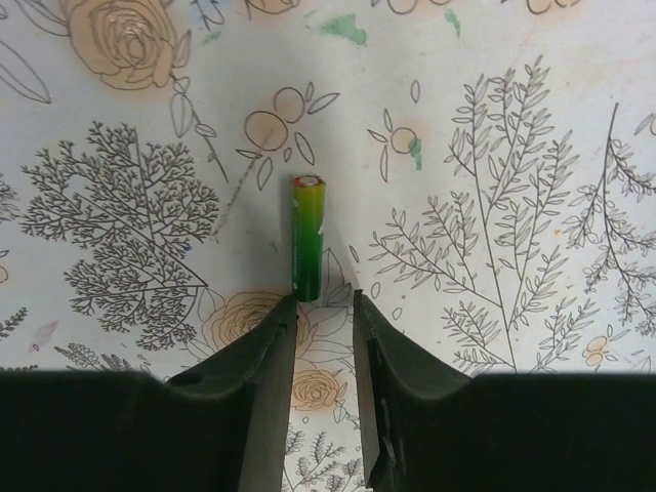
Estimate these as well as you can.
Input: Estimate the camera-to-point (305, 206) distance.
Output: 12.3 centimeters
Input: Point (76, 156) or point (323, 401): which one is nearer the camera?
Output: Point (76, 156)
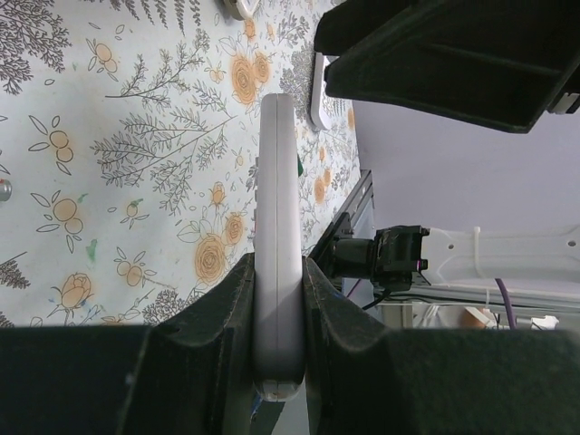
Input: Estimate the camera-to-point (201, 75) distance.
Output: 28.2 centimeters
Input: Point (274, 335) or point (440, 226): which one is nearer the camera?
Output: Point (274, 335)
